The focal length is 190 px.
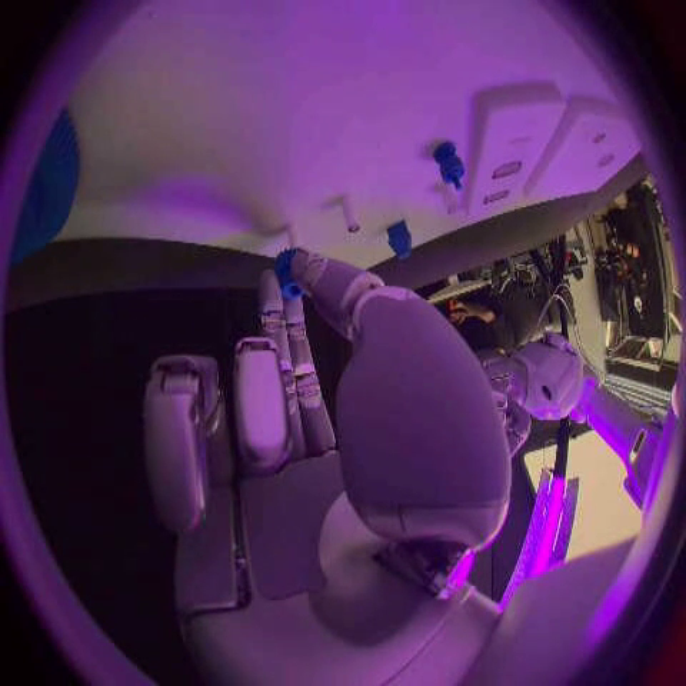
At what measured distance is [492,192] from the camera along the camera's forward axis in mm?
106

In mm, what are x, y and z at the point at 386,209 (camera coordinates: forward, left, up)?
(133, -38, 83)

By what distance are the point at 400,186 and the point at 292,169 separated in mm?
73

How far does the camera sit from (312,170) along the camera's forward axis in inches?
3.24

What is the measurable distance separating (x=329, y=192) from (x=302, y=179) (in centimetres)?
2.1

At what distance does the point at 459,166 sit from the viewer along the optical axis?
0.08 meters

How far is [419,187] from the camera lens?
0.368 ft

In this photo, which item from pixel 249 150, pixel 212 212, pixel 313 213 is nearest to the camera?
pixel 249 150

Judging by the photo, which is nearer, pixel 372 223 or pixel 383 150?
pixel 383 150

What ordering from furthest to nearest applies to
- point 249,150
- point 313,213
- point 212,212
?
point 313,213 > point 212,212 > point 249,150

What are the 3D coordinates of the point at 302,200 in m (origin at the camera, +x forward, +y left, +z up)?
(0.102, 0.021, 0.068)

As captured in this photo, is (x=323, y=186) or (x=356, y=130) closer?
(x=356, y=130)

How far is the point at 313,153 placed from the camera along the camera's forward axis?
72 mm

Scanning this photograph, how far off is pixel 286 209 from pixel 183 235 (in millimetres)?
64

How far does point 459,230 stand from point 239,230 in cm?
24.0

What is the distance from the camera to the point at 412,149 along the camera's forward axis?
78mm

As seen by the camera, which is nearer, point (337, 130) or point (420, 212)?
point (337, 130)

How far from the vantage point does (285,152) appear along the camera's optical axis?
67mm

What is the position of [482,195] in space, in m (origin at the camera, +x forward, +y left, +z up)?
(0.110, -0.114, 0.094)

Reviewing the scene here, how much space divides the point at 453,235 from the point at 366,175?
0.585 feet

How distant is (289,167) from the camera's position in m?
0.08

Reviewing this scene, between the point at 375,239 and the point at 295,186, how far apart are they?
0.11 meters

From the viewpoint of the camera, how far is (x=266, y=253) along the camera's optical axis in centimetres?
14.7
